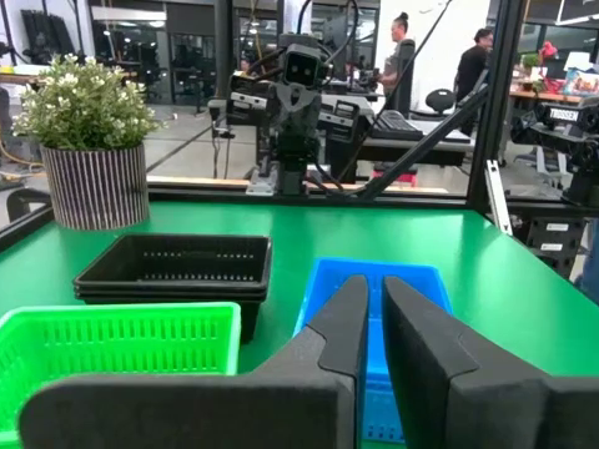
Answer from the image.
### I need to know: is the spot at pixel 553,33 over 3 m from the camera?
yes

### Checking: how far is the spot at pixel 315,48 from my camera right now?
0.596 m

### Does the gap between the lens and the spot at pixel 92,284 exceed 0.1 m?
yes

### How distant is the spot at pixel 191,120 from the spot at pixel 92,284?
4.001 m

### please estimate depth for the spot at pixel 196,231
0.625 m

